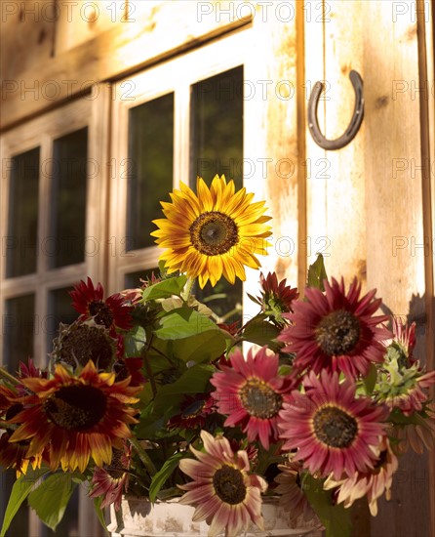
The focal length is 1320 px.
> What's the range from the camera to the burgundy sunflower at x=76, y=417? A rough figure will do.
1.35 m
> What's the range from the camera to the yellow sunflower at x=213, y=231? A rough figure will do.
1.49 m
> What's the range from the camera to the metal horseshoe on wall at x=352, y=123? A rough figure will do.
1.92 m
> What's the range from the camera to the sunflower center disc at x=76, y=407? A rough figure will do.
1.35 m
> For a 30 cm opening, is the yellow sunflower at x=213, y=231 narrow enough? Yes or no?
yes
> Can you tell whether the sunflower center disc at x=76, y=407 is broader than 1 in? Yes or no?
yes
